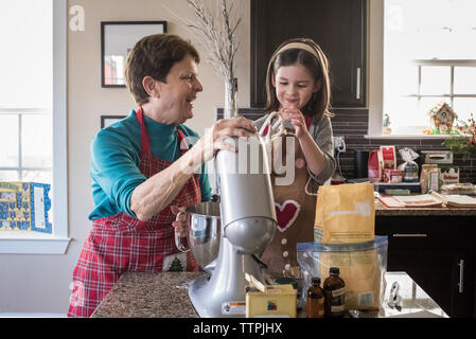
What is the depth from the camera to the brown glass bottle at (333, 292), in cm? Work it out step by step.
Edges: (333, 266), (334, 317)
Physical size parallel to the image plane ≈ 10.0 cm
Size in the image = √((334 - 333)² + (317 - 266)²) = 51 px
Focal length ≈ 480 px
Distance from the camera = focal length · physical size / size in the image = 480 · 10.0 / 51 = 94.1 cm
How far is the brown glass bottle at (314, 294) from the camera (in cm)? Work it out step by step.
Edges: (314, 276), (314, 317)
Physical size parallel to the image plane ≈ 8.0 cm
Size in the image = 317 - 276 = 41 px
Distance from the camera = focal length · physical size / size in the image = 480 · 8.0 / 41 = 93.7 cm
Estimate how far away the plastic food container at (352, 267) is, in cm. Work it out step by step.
Edges: (297, 261), (387, 261)
Physical size parallel to the image plane ≈ 18.7 cm
Size in the image = 387 - 297 = 90 px
Distance from the camera = focal length · physical size / size in the image = 480 · 18.7 / 90 = 99.7 cm
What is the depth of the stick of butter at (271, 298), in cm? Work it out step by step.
Edges: (245, 300), (296, 300)
Physical size parallel to the image plane ≈ 9.1 cm
Size in the image = 296 - 245 = 51 px
Distance from the camera = focal length · physical size / size in the image = 480 · 9.1 / 51 = 85.6 cm
